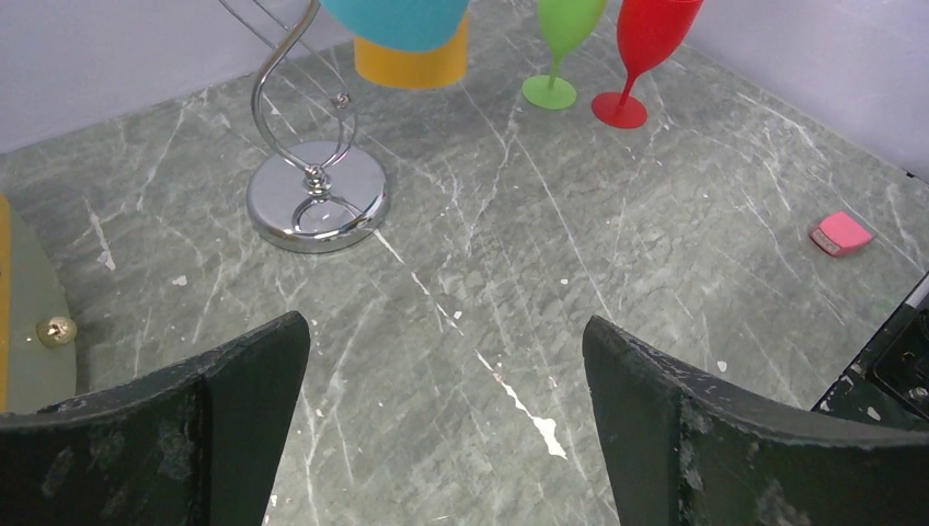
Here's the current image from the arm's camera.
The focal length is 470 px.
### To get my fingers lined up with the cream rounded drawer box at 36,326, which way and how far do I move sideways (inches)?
My estimate is 11.6 inches left.

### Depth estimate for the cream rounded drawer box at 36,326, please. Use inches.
The depth is 12.9 inches.

